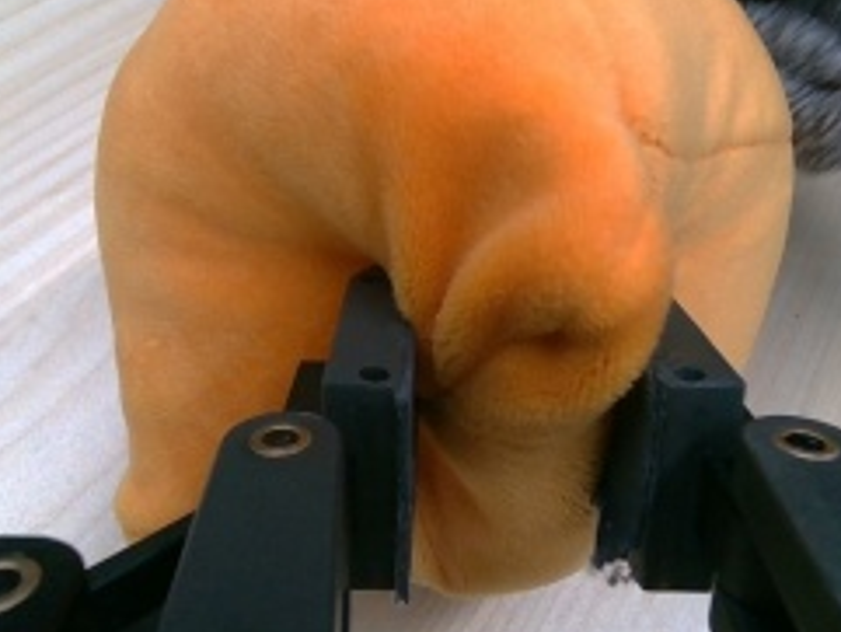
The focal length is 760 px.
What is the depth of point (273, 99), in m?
0.085
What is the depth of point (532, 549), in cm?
9.5
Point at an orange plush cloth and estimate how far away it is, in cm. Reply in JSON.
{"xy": [451, 92], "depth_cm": 7.7}
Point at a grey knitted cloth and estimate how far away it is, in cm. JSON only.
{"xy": [825, 33], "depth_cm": 16.1}
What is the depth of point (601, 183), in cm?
7.3
